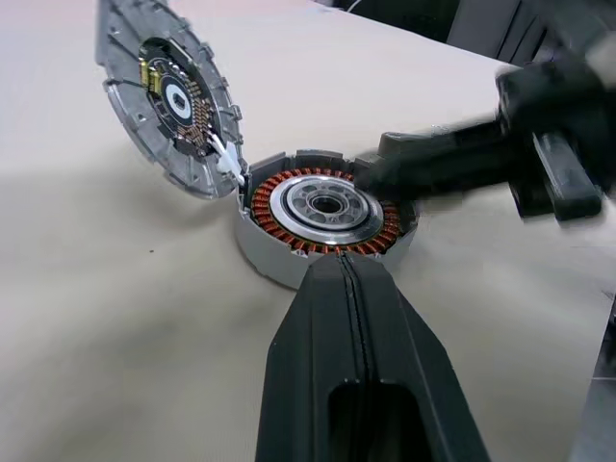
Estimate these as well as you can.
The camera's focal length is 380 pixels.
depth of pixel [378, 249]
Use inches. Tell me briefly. Looking through the camera, pixel [378, 249] is about 6.8 inches away.
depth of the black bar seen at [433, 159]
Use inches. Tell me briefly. Looking through the camera, the black bar seen at [433, 159] is about 6.4 inches away.
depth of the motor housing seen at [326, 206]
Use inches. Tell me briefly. Looking through the camera, the motor housing seen at [326, 206] is about 7.6 inches away.
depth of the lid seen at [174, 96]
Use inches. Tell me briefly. Looking through the camera, the lid seen at [174, 96] is about 6.4 inches away.
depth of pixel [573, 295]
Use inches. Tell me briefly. Looking through the camera, pixel [573, 295] is about 7.7 inches away.
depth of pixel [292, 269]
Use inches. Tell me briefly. Looking through the camera, pixel [292, 269] is about 6.4 inches away.
